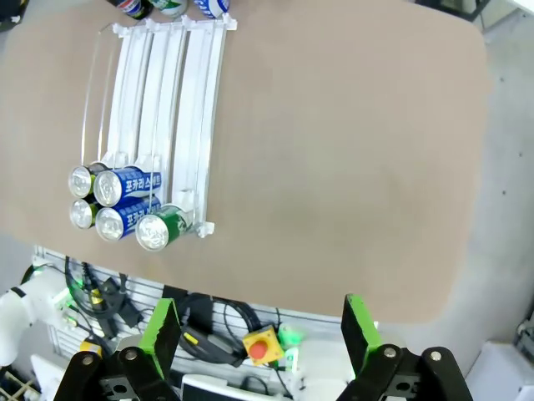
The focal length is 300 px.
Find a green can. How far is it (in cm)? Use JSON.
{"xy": [158, 229], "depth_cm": 39.2}
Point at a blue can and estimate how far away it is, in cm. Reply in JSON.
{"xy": [115, 223], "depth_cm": 40.1}
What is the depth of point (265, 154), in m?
0.498
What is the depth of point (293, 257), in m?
0.524
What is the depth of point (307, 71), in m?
0.464
